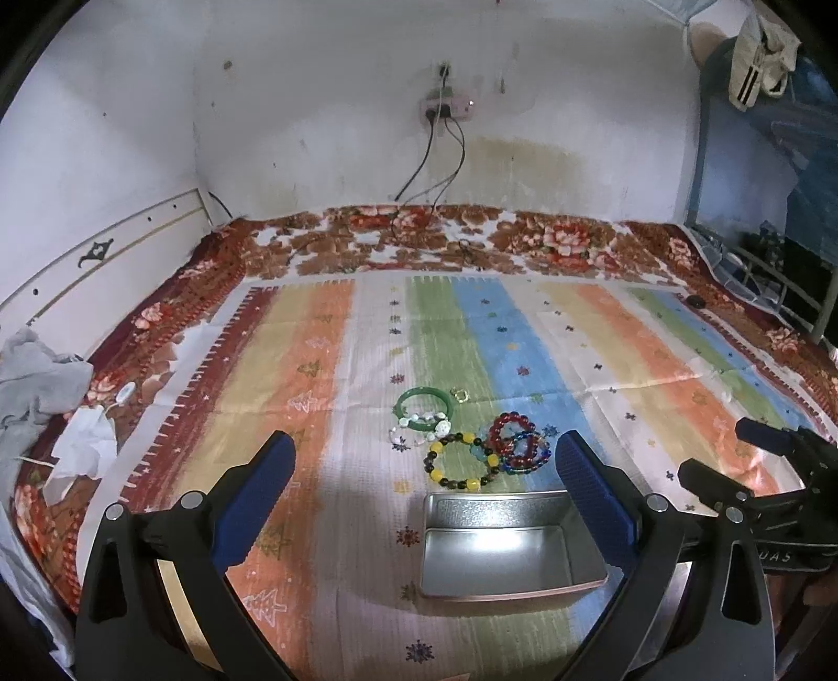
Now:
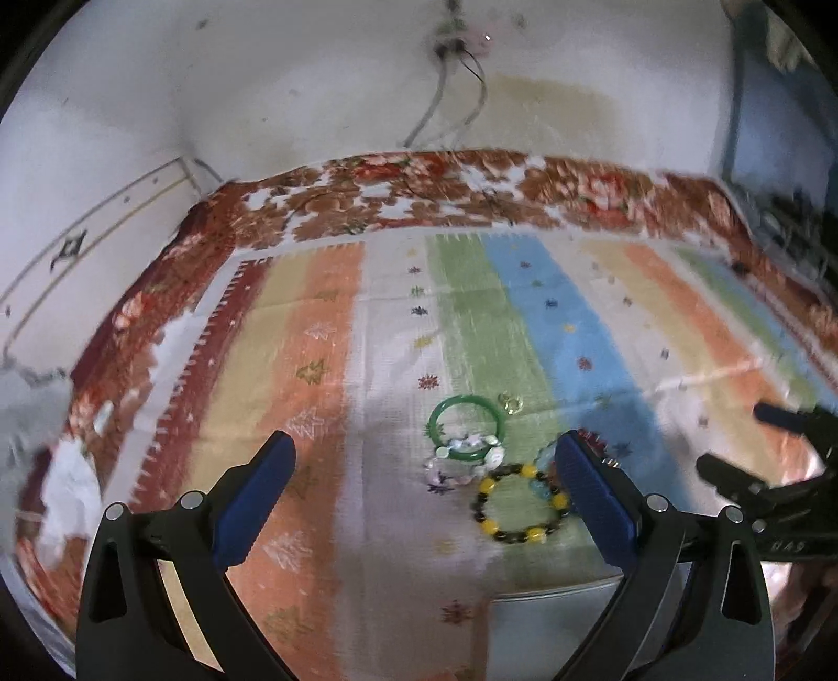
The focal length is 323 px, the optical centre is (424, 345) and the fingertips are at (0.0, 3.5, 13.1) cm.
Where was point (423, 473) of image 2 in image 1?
[389, 436]
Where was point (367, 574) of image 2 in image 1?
[341, 502]
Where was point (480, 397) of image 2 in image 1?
[435, 390]
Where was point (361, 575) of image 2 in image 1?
[336, 502]
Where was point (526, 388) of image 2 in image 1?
[472, 385]
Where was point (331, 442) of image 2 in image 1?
[321, 415]
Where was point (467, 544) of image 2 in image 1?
[419, 486]
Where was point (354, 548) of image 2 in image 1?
[333, 483]
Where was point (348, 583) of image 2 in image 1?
[326, 506]
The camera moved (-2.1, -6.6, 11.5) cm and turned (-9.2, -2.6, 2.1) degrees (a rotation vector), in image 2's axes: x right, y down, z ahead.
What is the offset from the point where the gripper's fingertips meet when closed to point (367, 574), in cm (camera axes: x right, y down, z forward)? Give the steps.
Same point in image 1: (341, 502)
Lens distortion: too large to triangulate
Estimated depth ≈ 20.1 cm
Right of the camera ≈ -4.4 cm
Down from the camera ≈ 17.7 cm
From the fingertips = (right, down, depth) - fingertips = (-4.4, 17.7, 20.1) - (0.0, 3.5, 13.1) = (-4.4, 14.2, 7.0) cm
Between the fingers? no
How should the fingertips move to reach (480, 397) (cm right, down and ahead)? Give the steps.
Same point in image 1: (435, 390)
Lens distortion: small
With the camera's turn undone = (435, 390) rotated by (9.2, 2.6, -2.1) degrees = (450, 337)
Shift in y = 337 - 397 = -60 px
Pixels from centre = 337 - 345 = -8 px
Depth = (focal length * move down - pixels from centre * move ahead) / shift = (323 * (-6.6) - (-8) * 11.5) / (-60) = (-2131.8 - (-92)) / (-60) = -2039.8 / (-60) = 34.0 cm
Right of the camera = (x - centre x) * depth / focal length = (480 - 424) * 34.0 / 323 = 5.9 cm
Down from the camera = (y - centre y) * depth / focal length = (397 - 345) * 34.0 / 323 = 5.5 cm
From the fingertips = (right, down, depth) - fingertips = (5.9, 5.5, 34.0) - (0.0, 3.5, 13.1) = (5.9, 2.0, 20.9) cm
Between the fingers? no
